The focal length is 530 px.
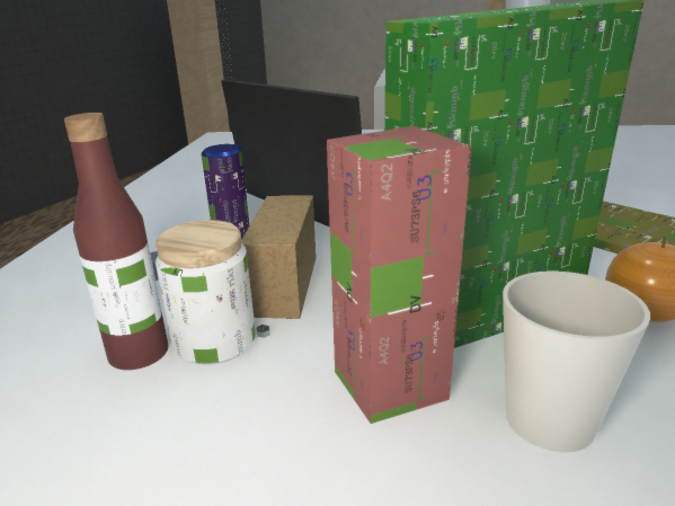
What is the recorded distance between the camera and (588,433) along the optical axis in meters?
0.389

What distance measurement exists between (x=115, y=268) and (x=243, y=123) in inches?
17.77

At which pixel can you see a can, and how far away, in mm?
(225, 185), 674 mm

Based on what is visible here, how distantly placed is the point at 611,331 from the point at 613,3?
0.816ft

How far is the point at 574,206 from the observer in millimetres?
503

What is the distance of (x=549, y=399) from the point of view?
37.3cm

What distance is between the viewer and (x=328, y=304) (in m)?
0.580

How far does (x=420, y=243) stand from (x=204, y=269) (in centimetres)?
18.7

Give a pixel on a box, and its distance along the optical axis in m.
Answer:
(396, 265), 0.366 m

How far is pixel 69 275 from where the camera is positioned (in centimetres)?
65.5

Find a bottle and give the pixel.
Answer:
[114,251]

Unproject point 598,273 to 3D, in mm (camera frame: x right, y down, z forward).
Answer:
(291, 23, 632)

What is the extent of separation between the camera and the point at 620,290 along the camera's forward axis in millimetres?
391

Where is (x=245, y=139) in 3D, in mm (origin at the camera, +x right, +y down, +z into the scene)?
(-151, -184, 845)

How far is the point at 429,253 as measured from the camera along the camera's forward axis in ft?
1.225

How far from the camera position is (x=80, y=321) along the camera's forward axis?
1.824ft

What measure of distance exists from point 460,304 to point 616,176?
0.586 metres
